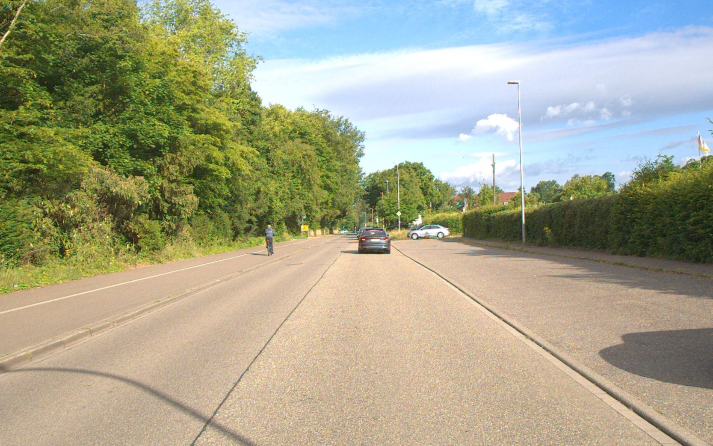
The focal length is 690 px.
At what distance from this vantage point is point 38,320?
39.5ft

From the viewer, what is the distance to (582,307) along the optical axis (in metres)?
12.2

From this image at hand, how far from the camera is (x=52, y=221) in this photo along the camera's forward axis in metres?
22.5

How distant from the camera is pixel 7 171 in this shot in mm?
22473

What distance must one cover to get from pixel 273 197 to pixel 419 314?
49723 millimetres

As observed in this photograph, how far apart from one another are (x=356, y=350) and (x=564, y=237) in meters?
25.1

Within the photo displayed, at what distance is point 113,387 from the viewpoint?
6.87 m

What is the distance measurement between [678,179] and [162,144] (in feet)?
69.2

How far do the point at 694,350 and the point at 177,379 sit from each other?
19.1 ft

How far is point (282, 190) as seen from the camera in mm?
64995

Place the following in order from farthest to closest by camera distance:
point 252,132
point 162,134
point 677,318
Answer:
point 252,132
point 162,134
point 677,318

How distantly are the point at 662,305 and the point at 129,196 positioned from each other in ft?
69.3

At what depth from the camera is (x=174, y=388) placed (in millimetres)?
6644

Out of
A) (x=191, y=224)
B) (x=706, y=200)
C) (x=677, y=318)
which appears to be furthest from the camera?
(x=191, y=224)

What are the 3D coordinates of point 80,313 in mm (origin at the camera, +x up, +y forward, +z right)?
(-1603, 12953, -5154)

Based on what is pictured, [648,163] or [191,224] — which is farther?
[191,224]

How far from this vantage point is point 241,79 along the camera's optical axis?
57378 millimetres

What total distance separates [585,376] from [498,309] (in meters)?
5.51

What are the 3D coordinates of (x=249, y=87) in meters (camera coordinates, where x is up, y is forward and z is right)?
(11.89, 63.88, -9.82)

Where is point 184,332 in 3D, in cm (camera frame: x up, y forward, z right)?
(-157, 1038, -257)

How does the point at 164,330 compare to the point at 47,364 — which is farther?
the point at 164,330

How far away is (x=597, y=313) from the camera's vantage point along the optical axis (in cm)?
1132

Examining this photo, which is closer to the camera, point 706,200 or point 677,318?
point 677,318
